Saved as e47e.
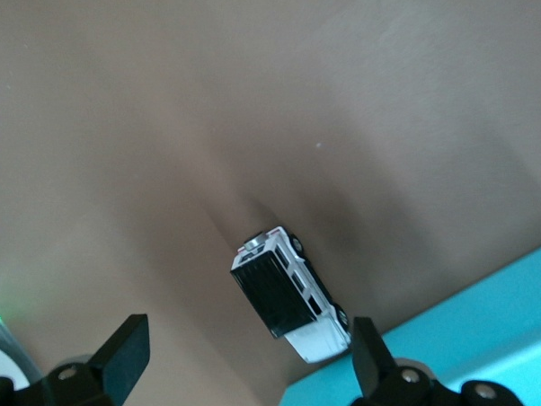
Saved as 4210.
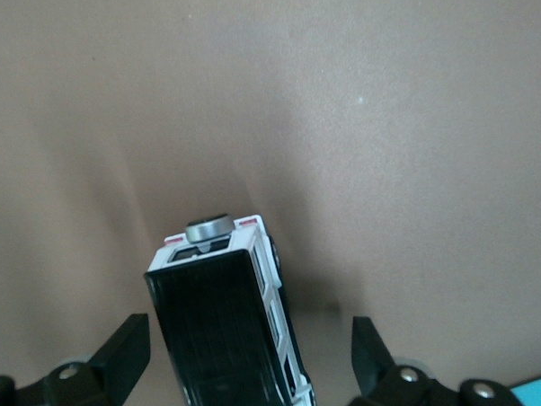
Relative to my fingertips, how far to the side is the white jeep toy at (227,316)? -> left 0.3 inches
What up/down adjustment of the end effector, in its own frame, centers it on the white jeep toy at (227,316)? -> up 0.8 inches
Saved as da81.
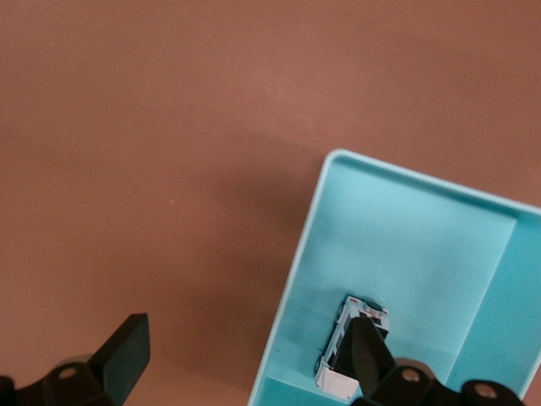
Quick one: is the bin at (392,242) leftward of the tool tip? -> no
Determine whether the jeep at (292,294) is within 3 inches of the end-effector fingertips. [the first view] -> no
